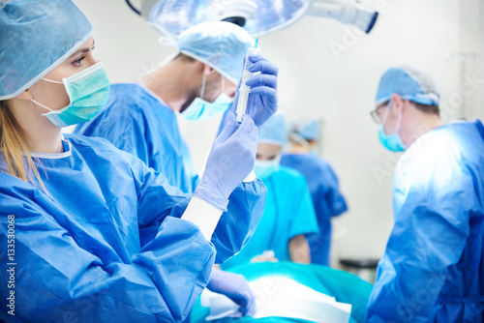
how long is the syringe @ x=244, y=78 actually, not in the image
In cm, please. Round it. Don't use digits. fifteen centimetres
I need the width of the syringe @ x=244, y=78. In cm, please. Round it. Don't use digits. two centimetres
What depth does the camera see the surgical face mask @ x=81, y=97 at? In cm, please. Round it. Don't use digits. one hundred twenty-two centimetres
